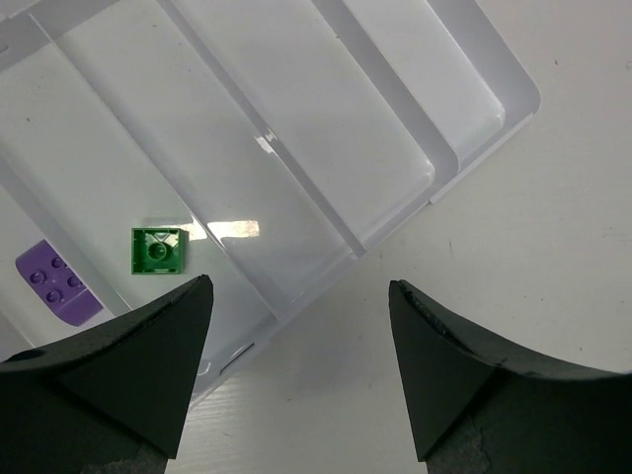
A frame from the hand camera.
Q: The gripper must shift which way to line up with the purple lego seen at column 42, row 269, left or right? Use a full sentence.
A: To center on the purple lego seen at column 42, row 269, the arm must translate left.
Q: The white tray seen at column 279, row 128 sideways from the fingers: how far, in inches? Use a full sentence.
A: Taken left-right from the claw, the white tray seen at column 279, row 128 is located 0.9 in to the left.
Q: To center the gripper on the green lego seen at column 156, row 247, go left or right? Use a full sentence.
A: Compared with the jaws, the green lego seen at column 156, row 247 is off to the left.
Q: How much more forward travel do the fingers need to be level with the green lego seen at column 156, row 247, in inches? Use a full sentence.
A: Moving straight along its axis, the tool tip reaches the level of the green lego seen at column 156, row 247 after 3.4 in.
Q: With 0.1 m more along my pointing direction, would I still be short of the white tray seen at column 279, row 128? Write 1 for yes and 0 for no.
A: 1
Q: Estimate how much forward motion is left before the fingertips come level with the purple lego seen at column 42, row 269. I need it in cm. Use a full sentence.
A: Only counting the approach direction, the purple lego seen at column 42, row 269 is forward of the fingertip plane by 6.3 cm.
